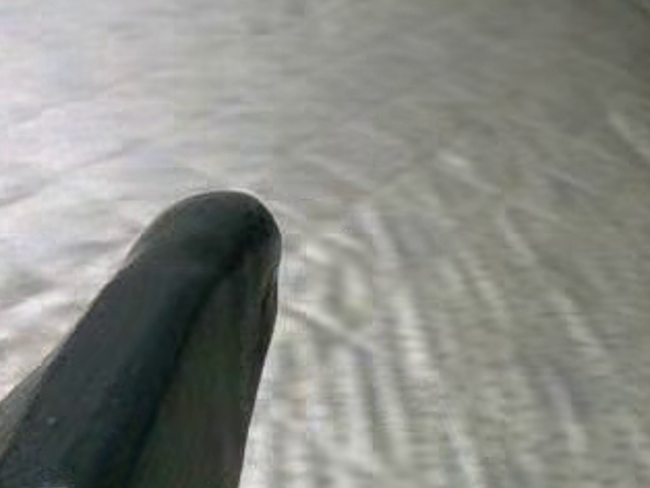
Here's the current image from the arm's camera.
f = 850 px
[request] Depth reading at pixel column 154, row 193?
(A) 6.0in
(B) 62.6in
(C) 28.7in
(D) 13.2in
[reply] C
[request] How much distance separates the camera from pixel column 110, row 313?
(A) 3.0in
(B) 2.0in
[reply] A
[request] distance from camera to pixel column 624, row 414?
(A) 5.9in
(B) 48.4in
(C) 11.9in
(D) 24.0in
[reply] D
[request] From the viewpoint of this shot, is pixel column 410, row 383 under 54in away?
(A) Yes
(B) No
[reply] A
[request] Is pixel column 452, row 441 out past 46in from the camera?
(A) No
(B) Yes
[reply] A
[request] Between pixel column 176, row 164 and pixel column 75, row 288, which is at greater depth?
(A) pixel column 75, row 288
(B) pixel column 176, row 164
[reply] B
[request] In the actual world, pixel column 110, row 313 is how far from pixel column 452, row 441?
(A) 9.7in
(B) 2.2in
(C) 20.1in
(D) 4.7in
[reply] C
